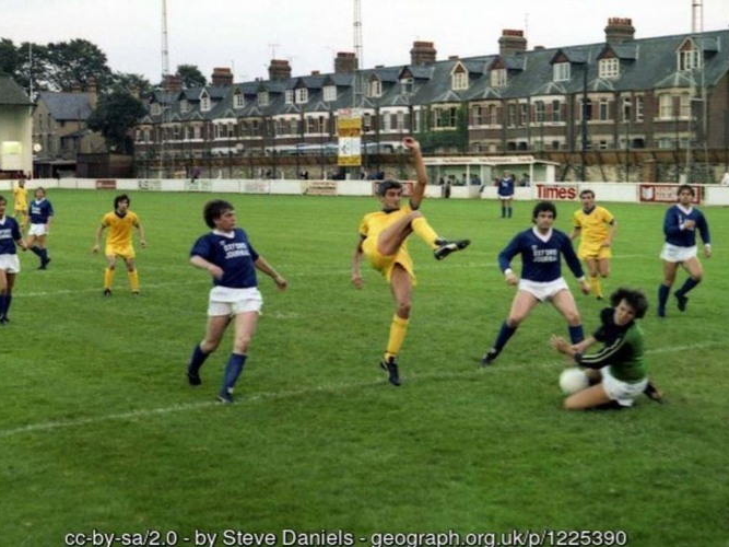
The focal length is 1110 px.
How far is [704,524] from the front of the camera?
8.04 m

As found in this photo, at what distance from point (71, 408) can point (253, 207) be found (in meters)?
46.9

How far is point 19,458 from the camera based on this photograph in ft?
32.4

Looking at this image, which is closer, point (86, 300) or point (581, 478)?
point (581, 478)

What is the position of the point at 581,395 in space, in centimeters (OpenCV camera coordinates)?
(224, 125, 1151)

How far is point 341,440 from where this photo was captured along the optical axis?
10.4 metres

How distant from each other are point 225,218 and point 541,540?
588 centimetres

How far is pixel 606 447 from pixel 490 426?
1.27 m

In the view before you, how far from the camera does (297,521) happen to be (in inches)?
321

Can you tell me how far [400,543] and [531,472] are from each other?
1983 mm

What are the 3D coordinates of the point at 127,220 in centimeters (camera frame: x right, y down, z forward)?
(-463, -103, 2167)

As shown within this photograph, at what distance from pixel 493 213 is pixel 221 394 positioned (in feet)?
124

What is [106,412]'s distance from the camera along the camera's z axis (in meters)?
11.6

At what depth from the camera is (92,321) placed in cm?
1811

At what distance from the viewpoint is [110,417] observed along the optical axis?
37.3 feet

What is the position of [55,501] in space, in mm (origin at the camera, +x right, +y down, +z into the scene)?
(-2422, 1785, 8685)

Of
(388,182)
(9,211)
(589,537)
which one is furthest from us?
(9,211)

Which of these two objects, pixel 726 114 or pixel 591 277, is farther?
pixel 726 114

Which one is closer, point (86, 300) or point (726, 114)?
point (86, 300)

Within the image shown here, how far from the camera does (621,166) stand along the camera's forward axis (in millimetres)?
69543

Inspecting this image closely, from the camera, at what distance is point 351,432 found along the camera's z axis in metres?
10.7

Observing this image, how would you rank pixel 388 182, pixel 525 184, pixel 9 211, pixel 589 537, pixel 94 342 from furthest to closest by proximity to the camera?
pixel 525 184
pixel 9 211
pixel 94 342
pixel 388 182
pixel 589 537

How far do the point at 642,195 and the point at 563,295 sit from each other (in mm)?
45345
